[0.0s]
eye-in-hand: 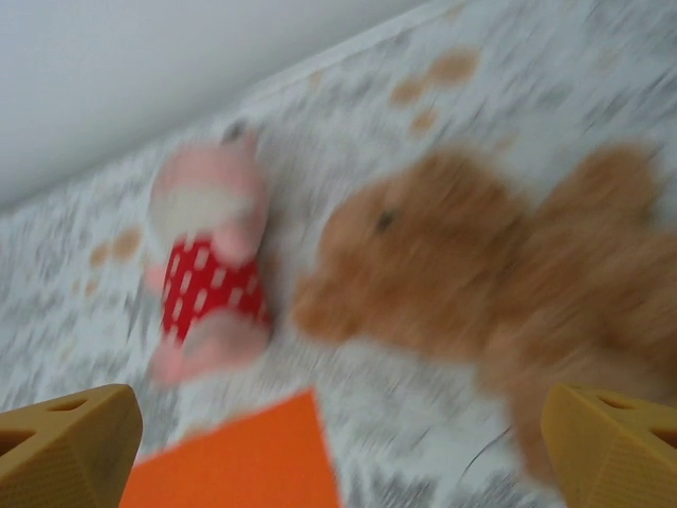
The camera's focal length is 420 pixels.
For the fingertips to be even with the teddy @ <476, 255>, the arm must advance 9.9 cm.
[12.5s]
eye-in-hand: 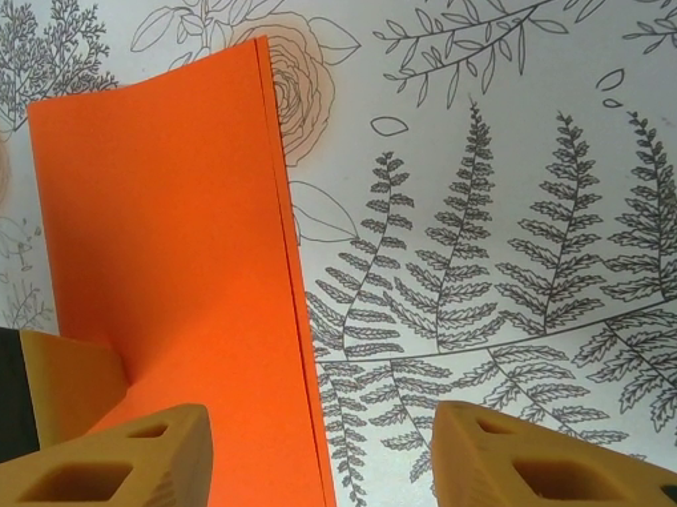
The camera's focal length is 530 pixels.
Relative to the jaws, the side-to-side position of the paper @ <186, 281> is 4.1 cm left.
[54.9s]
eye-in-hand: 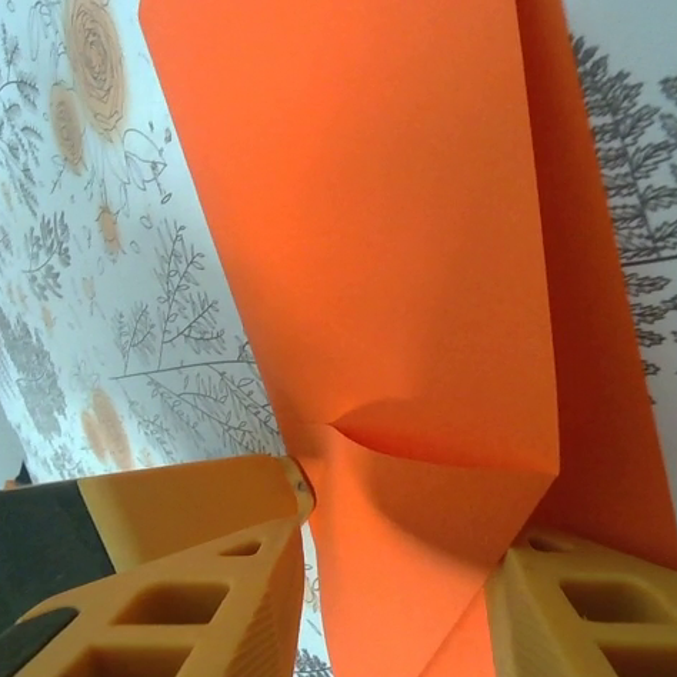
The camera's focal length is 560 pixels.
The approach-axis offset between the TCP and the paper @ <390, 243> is 2.4 cm.
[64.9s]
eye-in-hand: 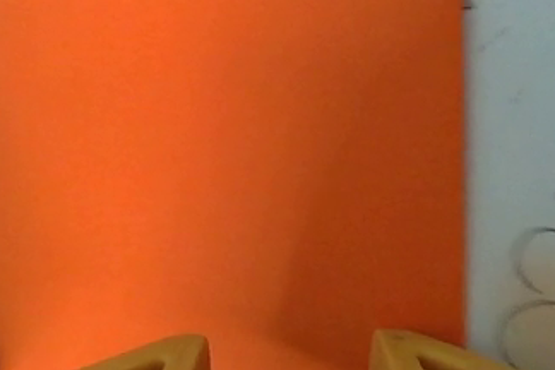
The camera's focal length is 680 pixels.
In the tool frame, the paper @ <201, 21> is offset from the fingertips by 1.4 cm left, 4.0 cm up and 3.2 cm forward.
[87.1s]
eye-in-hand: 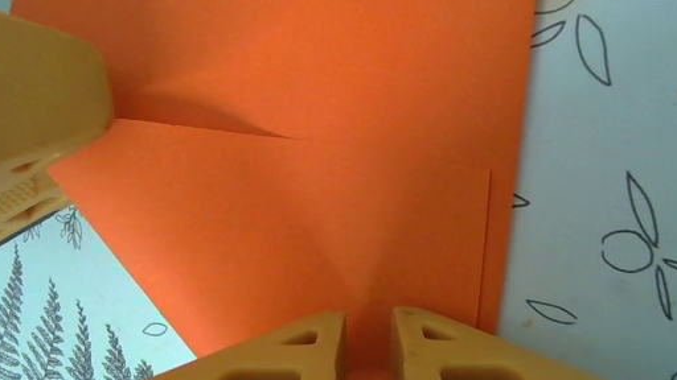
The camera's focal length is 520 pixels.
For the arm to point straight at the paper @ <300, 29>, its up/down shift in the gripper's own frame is 5.0 cm up.
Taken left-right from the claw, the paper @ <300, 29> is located 1.2 cm left.
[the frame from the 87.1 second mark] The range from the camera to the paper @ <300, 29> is 9.0 cm.
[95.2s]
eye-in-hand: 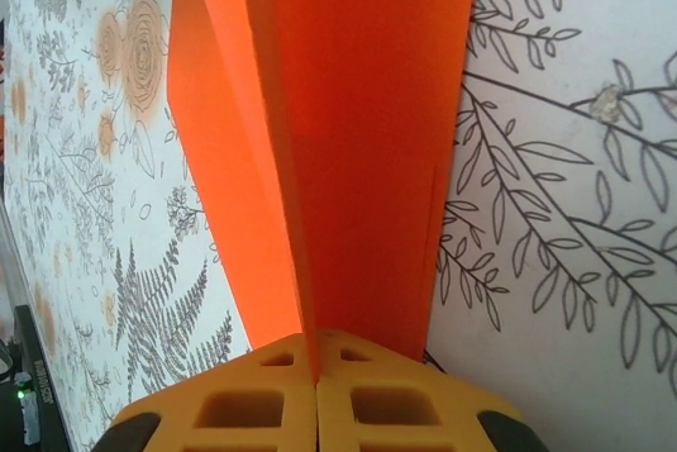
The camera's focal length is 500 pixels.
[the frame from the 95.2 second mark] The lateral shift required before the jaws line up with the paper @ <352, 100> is 0.6 cm right.
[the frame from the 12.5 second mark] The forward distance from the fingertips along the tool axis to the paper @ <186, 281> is 7.0 cm.
